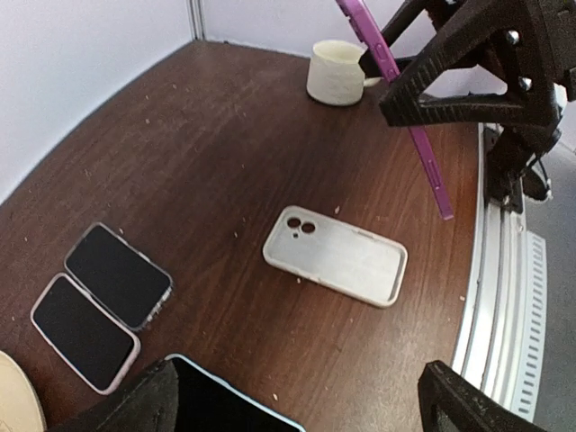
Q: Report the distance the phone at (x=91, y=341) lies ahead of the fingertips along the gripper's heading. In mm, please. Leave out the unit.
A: 115
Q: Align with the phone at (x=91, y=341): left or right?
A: left
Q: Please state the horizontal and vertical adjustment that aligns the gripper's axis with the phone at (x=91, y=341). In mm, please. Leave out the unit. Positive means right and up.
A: -217, -129
